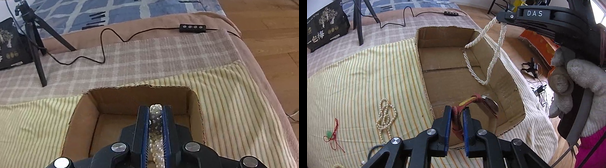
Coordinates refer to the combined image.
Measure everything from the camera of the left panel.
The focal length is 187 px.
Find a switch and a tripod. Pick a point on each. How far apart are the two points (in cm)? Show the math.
Switch: pixel (192, 28), depth ≈ 46.1 cm
Tripod: pixel (33, 40), depth ≈ 36.2 cm
Offset in the image plane ≈ 37.7 cm
Depth offset = 46.1 − 36.2 = 9.9 cm
Straight-line distance = √(offset in the image plane² + depth offset²) = √(37.7² + 9.9²) = 39.0 cm
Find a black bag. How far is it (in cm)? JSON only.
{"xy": [0, 46], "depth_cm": 41.3}
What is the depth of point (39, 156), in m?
0.251
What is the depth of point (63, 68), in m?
0.419
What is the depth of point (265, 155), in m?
0.215
